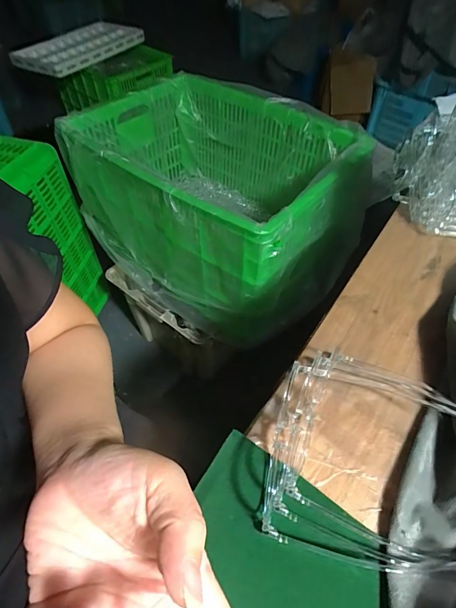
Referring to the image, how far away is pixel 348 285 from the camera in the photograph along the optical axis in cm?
44.1

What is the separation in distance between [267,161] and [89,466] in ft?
3.15

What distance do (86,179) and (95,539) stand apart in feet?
2.79

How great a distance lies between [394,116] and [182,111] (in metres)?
1.19

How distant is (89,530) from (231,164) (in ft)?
3.33

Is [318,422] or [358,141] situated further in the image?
[358,141]

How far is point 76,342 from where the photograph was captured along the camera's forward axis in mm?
301

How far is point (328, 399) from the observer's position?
351 mm

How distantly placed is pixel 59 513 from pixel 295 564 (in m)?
0.20

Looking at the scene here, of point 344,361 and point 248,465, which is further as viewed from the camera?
point 344,361

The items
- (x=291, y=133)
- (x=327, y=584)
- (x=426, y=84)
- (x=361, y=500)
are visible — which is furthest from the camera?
(x=426, y=84)

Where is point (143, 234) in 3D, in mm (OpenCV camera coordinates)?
(-207, -171, 844)

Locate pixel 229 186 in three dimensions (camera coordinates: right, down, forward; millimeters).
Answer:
(4, -374, 1101)

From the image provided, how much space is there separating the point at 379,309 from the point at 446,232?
0.19 metres

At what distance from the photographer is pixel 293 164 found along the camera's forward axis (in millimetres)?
948

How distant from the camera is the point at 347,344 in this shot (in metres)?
0.38

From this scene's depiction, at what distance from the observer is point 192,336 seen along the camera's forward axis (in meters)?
0.90

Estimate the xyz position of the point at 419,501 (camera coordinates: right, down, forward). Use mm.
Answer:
(156, 161, 281)

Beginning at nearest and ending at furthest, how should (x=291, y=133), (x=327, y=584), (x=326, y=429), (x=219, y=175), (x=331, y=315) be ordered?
(x=327, y=584) → (x=326, y=429) → (x=331, y=315) → (x=291, y=133) → (x=219, y=175)

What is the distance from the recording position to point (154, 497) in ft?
0.48

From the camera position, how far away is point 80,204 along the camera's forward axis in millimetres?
968

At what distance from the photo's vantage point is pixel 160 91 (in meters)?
0.92

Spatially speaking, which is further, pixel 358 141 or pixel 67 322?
pixel 358 141
